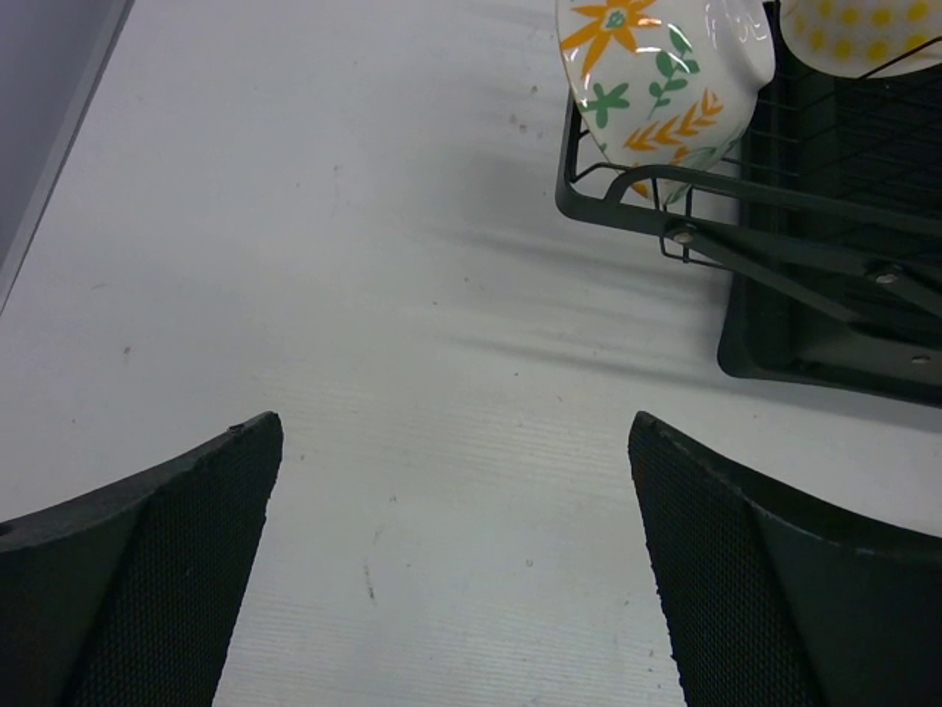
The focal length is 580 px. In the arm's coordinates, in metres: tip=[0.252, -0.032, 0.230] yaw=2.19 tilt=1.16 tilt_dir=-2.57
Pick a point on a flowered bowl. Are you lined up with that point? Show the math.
Flowered bowl: pixel (668, 74)
Going straight down, the gripper lands at: (425, 509)
Offset right in the picture ≈ 0.084 m
Offset up in the picture ≈ 0.151 m
Picture right, in the arm's axes = (cos(yaw), sin(yaw)) = (cos(2.19), sin(2.19)) = (-0.580, 0.814)
Picture up, in the arm's axes = (-sin(yaw), cos(yaw)) = (-0.814, -0.580)
Move = offset right × picture right + offset up × picture up = 0.084 × (-0.580, 0.814) + 0.151 × (-0.814, -0.580) = (-0.172, -0.019) m
Goal = tip + move = (0.252, -0.032) + (-0.172, -0.019) = (0.080, -0.051) m
Length of the move = √((-0.172)² + (-0.019)²) = 0.173 m
Lined up (within 0.02 m)? 0.173 ≥ 0.02, so no
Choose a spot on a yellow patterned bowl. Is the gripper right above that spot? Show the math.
Yellow patterned bowl: pixel (845, 37)
Going straight down, the gripper lands at: (425, 509)
Offset right in the picture ≈ 0.209 m
Offset up in the picture ≈ 0.232 m
Picture right, in the arm's axes = (cos(yaw), sin(yaw)) = (cos(2.19), sin(2.19)) = (-0.580, 0.814)
Picture up, in the arm's axes = (-sin(yaw), cos(yaw)) = (-0.814, -0.580)
Move = offset right × picture right + offset up × picture up = 0.209 × (-0.580, 0.814) + 0.232 × (-0.814, -0.580) = (-0.310, 0.036) m
Goal = tip + move = (0.252, -0.032) + (-0.310, 0.036) = (-0.058, 0.004) m
Length of the move = √((-0.310)² + 0.036²) = 0.312 m
Lined up (within 0.02 m)? 0.312 ≥ 0.02, so no
